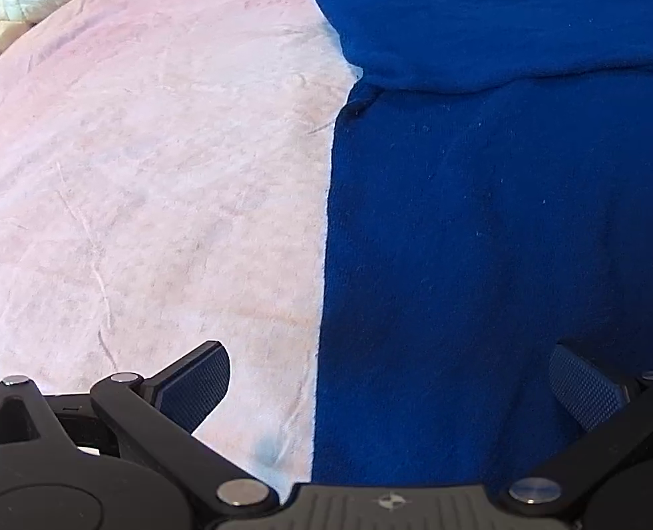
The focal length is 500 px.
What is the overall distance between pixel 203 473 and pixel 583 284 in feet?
0.523

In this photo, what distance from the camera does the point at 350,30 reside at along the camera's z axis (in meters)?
0.316

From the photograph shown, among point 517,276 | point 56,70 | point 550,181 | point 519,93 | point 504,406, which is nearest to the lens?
point 504,406

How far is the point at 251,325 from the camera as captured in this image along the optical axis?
0.208m

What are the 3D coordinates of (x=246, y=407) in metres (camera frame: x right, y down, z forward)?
(-0.032, 0.055, 0.185)

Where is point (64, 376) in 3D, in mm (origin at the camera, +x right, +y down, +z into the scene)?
(-125, 54, 207)

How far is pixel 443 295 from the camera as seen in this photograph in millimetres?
187

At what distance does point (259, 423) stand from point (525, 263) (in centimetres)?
12.1

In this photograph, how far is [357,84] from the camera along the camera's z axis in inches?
11.45

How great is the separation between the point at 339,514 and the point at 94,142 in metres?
0.340

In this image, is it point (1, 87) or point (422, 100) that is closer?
point (422, 100)

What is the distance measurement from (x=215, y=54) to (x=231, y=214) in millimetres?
198

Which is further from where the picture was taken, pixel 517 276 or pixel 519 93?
pixel 519 93

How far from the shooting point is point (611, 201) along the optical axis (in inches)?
7.72

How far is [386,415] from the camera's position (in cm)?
16.5

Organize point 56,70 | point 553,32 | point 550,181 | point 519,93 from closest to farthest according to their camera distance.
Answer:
point 550,181 → point 519,93 → point 553,32 → point 56,70

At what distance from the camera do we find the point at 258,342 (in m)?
0.203

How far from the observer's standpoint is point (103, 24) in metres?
0.509

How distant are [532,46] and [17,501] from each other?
0.338m

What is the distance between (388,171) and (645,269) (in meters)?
0.130

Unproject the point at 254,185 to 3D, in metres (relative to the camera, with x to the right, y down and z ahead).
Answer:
(-0.039, -0.042, 0.263)

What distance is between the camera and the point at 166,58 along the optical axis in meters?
0.396
